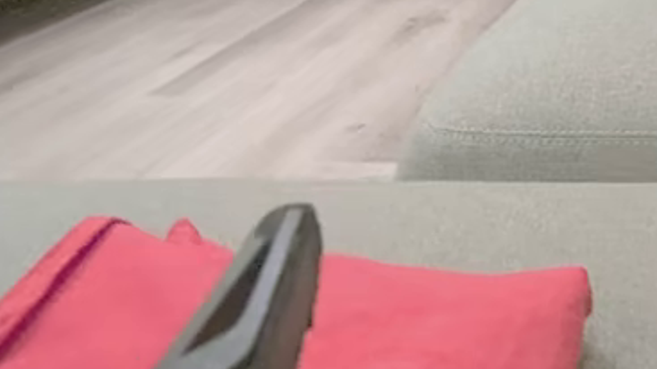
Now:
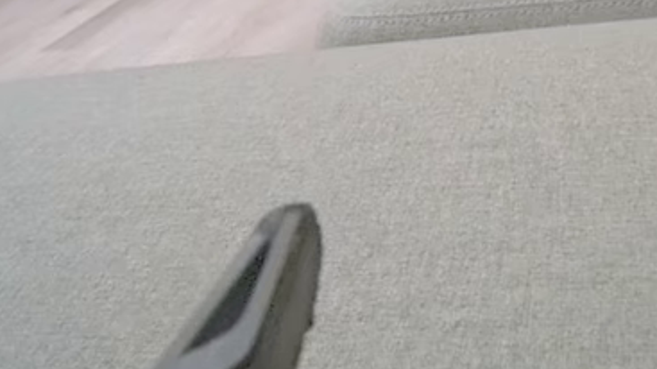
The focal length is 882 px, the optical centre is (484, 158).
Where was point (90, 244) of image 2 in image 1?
out of view
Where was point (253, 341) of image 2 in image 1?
on the gripper
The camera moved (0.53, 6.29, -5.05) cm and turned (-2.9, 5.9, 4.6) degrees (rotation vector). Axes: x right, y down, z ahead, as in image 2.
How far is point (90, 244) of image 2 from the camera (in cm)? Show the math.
Match in image 1: out of view, so can't triangulate
Estimated depth ≈ 32.3 cm
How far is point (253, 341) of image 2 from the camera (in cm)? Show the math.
Match in image 1: it moves with the camera, so can't triangulate
Estimated depth ≈ 8.6 cm
